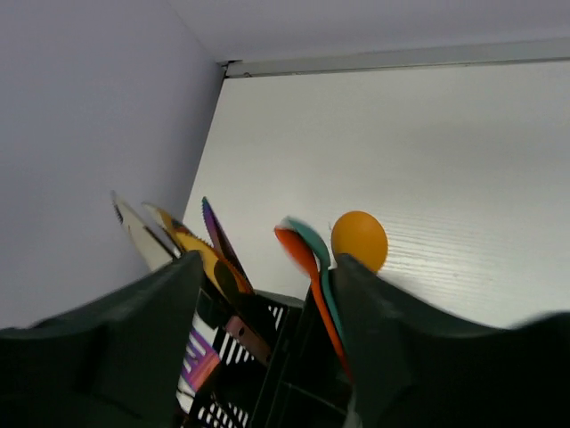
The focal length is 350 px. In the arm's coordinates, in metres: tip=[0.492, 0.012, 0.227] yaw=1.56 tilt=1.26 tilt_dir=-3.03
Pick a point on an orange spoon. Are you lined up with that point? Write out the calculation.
Orange spoon: at (294, 244)
Going straight down, the gripper lands at: (353, 308)
Offset right in the image ≈ -0.013 m
Offset up in the image ≈ 0.028 m
Image right, in the arm's axes = (cos(yaw), sin(yaw)) = (cos(1.56), sin(1.56)) = (0.011, 1.000)
Image up, in the arm's axes = (-sin(yaw), cos(yaw)) = (-1.000, 0.011)
Move = offset right × image right + offset up × image up = -0.013 × (0.011, 1.000) + 0.028 × (-1.000, 0.011) = (-0.028, -0.013) m
New position = tip + move = (0.492, 0.012) + (-0.028, -0.013) = (0.464, -0.001) m
Length of the move = √((-0.028)² + (-0.013)²) = 0.031 m
Lined up (within 0.02 m)? 0.031 ≥ 0.02, so no
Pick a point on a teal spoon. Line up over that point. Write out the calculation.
Teal spoon: at (309, 235)
Going straight down, the gripper lands at: (353, 308)
Offset right in the image ≈ -0.002 m
Offset up in the image ≈ 0.033 m
Image right, in the arm's axes = (cos(yaw), sin(yaw)) = (cos(1.56), sin(1.56)) = (0.011, 1.000)
Image up, in the arm's axes = (-sin(yaw), cos(yaw)) = (-1.000, 0.011)
Move = offset right × image right + offset up × image up = -0.002 × (0.011, 1.000) + 0.033 × (-1.000, 0.011) = (-0.033, -0.002) m
New position = tip + move = (0.492, 0.012) + (-0.033, -0.002) = (0.459, 0.010) m
Length of the move = √((-0.033)² + (-0.002)²) = 0.033 m
Lined up to begin with (within 0.02 m)? 0.033 ≥ 0.02, so no
